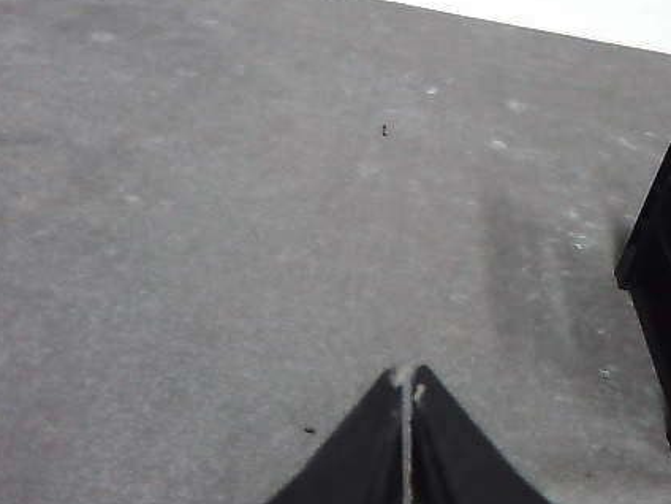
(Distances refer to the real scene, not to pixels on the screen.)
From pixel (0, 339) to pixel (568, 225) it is 28.1 centimeters.
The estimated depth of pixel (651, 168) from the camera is 46.4 centimeters.
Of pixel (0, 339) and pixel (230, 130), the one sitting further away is pixel (230, 130).
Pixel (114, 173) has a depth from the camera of 38.5 centimeters.
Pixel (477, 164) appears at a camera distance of 44.0 centimeters.
